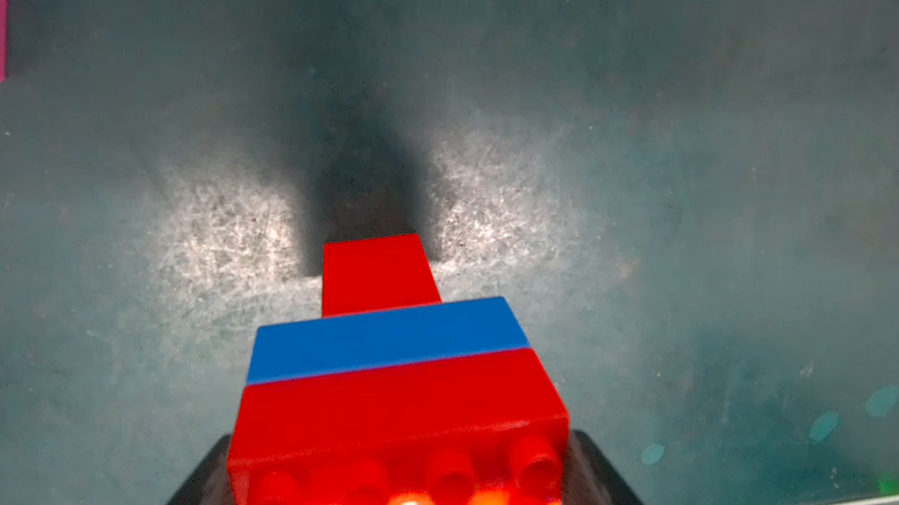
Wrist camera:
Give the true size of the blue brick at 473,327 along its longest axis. 2.2 in
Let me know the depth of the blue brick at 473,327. 4.0 in
